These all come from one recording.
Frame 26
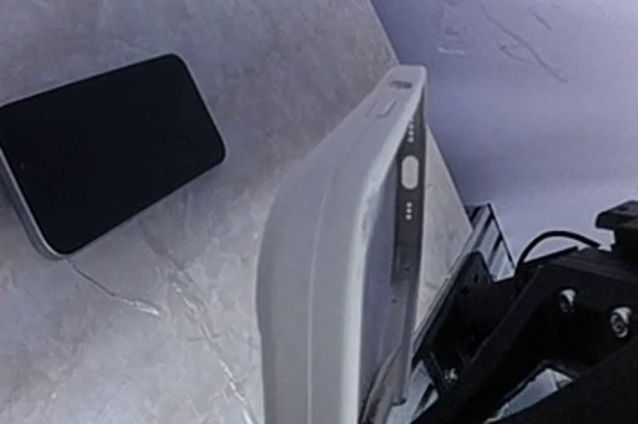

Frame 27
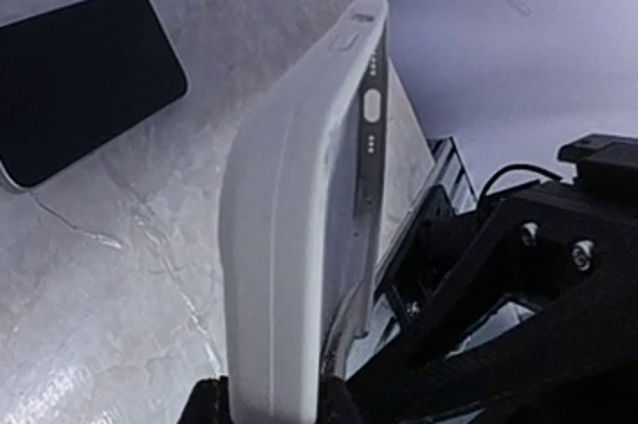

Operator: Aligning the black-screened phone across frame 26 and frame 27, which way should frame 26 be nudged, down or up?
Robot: up
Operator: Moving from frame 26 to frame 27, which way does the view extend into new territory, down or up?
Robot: down
